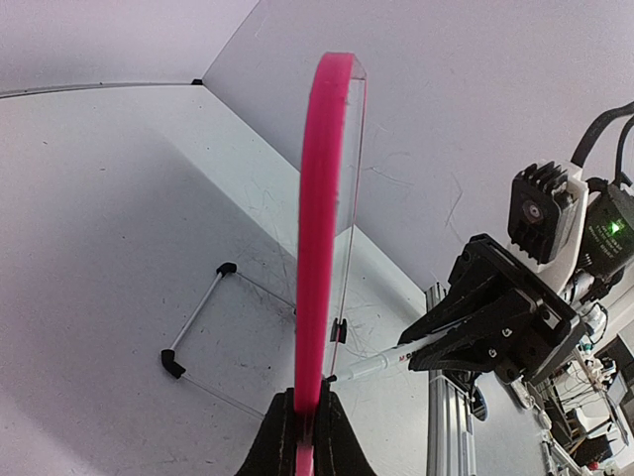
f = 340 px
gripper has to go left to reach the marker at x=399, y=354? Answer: No.
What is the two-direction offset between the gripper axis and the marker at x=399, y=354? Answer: 5.0 cm to the right, then 5.0 cm down.
